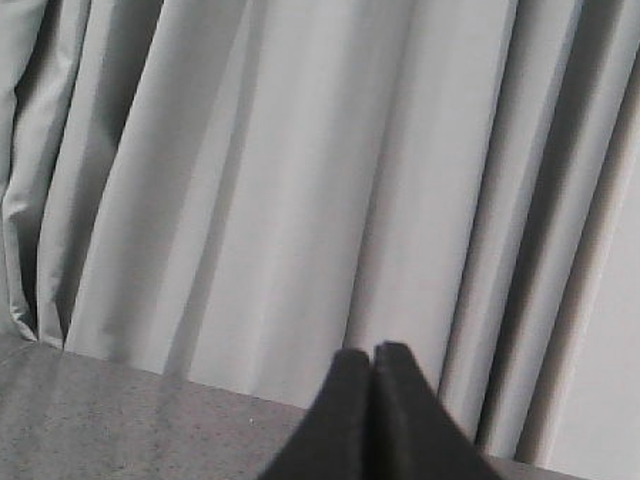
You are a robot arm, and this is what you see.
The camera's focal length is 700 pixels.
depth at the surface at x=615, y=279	73 centimeters
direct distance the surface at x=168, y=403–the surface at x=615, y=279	48 centimeters
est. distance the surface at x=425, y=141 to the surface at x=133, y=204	32 centimeters
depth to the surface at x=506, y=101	74 centimeters
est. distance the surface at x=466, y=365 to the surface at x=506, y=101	29 centimeters
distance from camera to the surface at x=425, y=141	75 centimeters
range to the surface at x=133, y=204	75 centimeters
